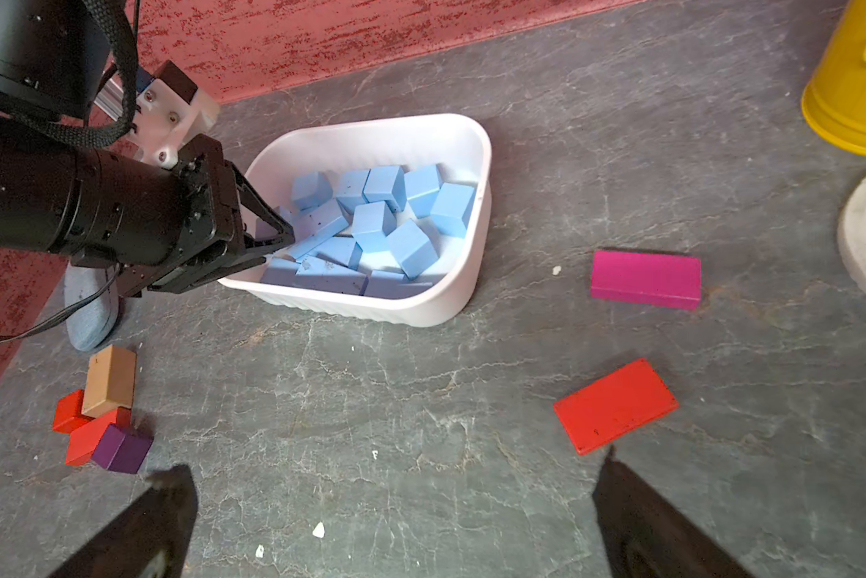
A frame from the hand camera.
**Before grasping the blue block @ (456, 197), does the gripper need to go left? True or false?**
False.

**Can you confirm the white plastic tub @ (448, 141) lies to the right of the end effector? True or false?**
True.

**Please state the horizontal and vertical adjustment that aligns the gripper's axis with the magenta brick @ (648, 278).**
Right: 0.164 m and down: 0.041 m.

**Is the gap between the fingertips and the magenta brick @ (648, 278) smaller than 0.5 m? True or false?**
True.

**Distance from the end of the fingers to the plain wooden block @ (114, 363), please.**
0.422 m.

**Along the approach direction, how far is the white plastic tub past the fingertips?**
0.294 m.

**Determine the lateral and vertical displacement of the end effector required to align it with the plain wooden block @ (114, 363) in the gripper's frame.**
Left: 0.278 m and down: 0.183 m.

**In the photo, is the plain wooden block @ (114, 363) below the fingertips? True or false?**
False.

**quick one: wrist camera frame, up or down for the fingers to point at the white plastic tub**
Up.

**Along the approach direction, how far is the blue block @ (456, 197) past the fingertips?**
0.259 m.

